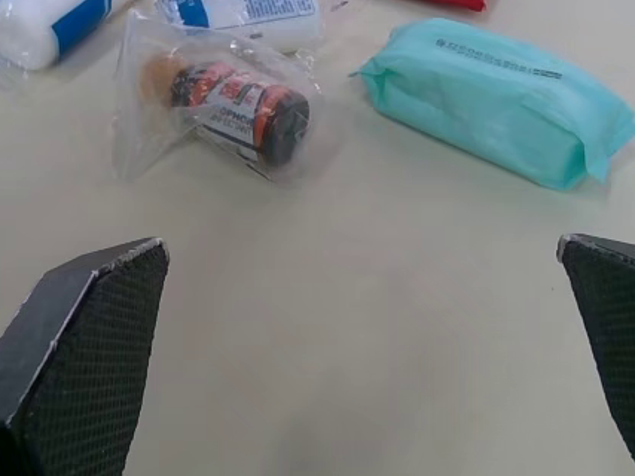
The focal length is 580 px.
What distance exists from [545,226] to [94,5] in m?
0.21

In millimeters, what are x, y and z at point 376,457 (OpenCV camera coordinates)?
(14, 53, 142)

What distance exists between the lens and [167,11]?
233 mm

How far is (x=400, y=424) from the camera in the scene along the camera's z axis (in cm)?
14.7

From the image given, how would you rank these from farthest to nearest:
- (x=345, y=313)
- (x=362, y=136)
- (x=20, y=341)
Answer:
(x=362, y=136) > (x=345, y=313) > (x=20, y=341)

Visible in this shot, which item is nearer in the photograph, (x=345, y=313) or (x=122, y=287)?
(x=122, y=287)

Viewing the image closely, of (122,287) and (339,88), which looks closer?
(122,287)

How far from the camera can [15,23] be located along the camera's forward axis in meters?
0.23

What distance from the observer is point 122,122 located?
0.22 metres

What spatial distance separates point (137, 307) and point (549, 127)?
0.17 meters

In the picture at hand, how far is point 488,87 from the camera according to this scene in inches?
8.48

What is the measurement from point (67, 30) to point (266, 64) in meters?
0.09

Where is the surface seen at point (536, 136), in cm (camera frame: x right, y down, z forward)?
(7.9, -3.7, 21.2)

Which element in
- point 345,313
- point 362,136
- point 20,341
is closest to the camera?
point 20,341

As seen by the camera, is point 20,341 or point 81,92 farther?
point 81,92

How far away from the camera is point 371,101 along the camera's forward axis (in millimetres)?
243

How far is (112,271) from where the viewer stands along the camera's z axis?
0.257ft

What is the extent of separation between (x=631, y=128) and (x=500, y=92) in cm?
6.0

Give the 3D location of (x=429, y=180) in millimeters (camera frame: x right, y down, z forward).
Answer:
(40, -21, 213)

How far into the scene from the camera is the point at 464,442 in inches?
5.69

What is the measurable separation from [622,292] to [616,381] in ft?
0.05

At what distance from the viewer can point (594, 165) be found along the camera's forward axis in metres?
0.21
